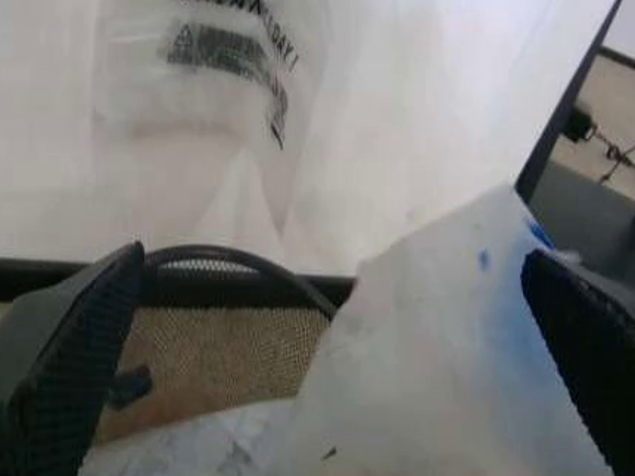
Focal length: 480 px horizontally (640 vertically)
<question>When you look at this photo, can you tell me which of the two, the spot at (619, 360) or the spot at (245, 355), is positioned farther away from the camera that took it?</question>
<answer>The spot at (245, 355)</answer>
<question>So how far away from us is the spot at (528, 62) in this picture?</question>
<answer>68.3 centimetres</answer>
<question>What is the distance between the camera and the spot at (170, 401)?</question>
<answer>57.6 centimetres</answer>
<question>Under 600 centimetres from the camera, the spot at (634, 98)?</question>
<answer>Yep</answer>
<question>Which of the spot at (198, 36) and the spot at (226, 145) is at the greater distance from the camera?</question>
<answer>The spot at (226, 145)</answer>
